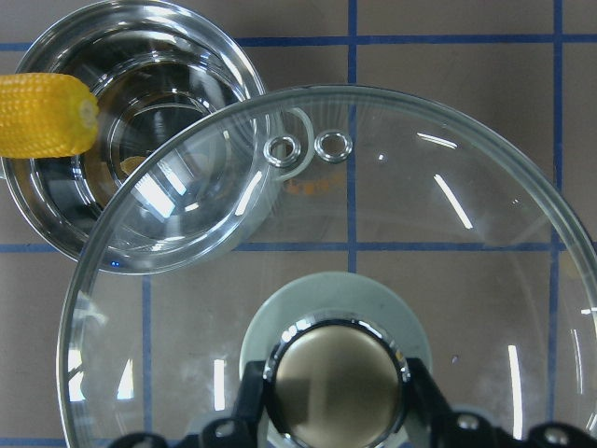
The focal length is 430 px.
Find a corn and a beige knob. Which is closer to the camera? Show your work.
Corn: at (48, 109), depth ≈ 30.2 cm
Beige knob: at (337, 386), depth ≈ 13.6 cm
Depths: 13.6 < 30.2
Answer: beige knob
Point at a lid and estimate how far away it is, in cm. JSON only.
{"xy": [454, 261], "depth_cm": 49.7}
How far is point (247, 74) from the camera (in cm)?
37.4
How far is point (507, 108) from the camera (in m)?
0.494
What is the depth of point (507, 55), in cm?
49.1
